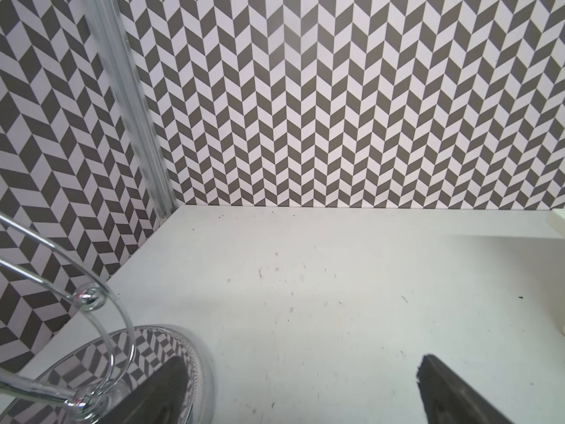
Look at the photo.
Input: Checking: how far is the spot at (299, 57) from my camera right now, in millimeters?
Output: 397 mm.
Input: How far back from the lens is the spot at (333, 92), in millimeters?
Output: 417 mm.
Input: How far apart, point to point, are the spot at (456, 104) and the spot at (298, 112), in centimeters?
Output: 27.0 cm.
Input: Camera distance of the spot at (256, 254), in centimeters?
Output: 38.4 cm.
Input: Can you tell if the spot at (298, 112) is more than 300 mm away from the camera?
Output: Yes.
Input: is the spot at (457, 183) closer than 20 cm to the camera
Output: No.
